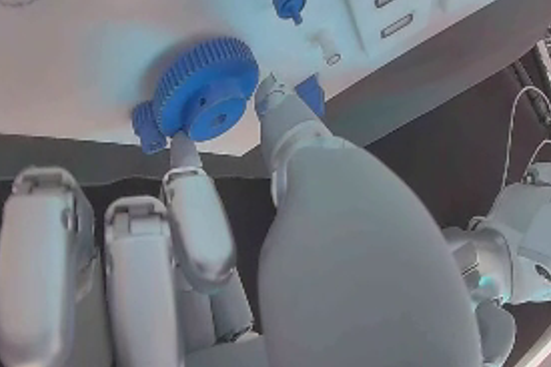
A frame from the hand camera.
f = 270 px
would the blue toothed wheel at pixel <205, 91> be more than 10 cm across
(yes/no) no
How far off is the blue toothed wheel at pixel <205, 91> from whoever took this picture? 12.9 cm
